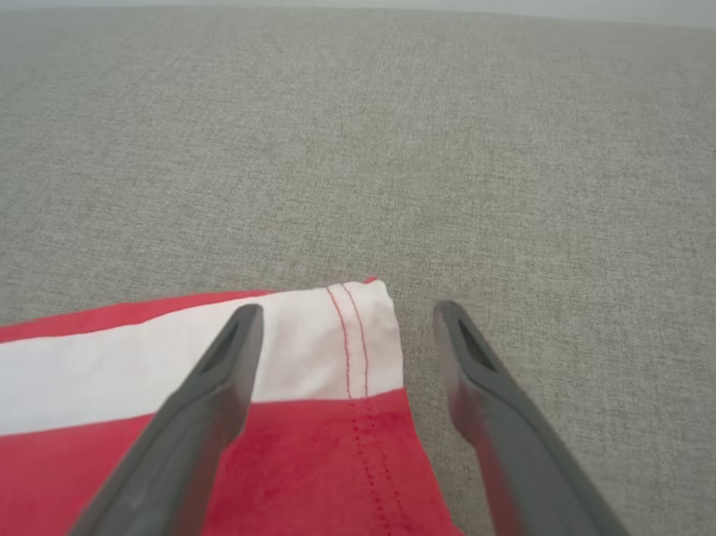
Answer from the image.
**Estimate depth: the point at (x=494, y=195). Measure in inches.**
7.2 inches

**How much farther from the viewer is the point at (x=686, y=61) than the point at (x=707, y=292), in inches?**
3.6 inches

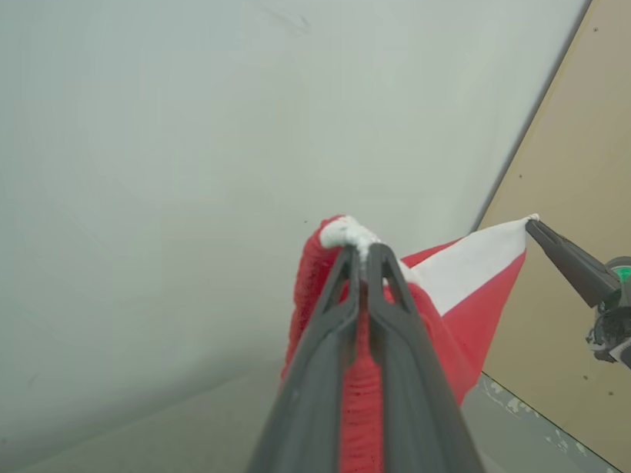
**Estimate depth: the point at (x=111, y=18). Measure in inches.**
16.1 inches

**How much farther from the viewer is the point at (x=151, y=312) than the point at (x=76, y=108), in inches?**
6.8 inches

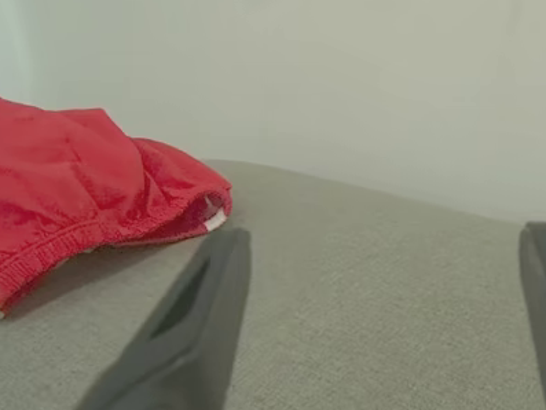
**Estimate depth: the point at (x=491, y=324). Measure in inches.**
13.5 inches

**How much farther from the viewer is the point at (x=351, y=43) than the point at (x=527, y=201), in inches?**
3.8 inches

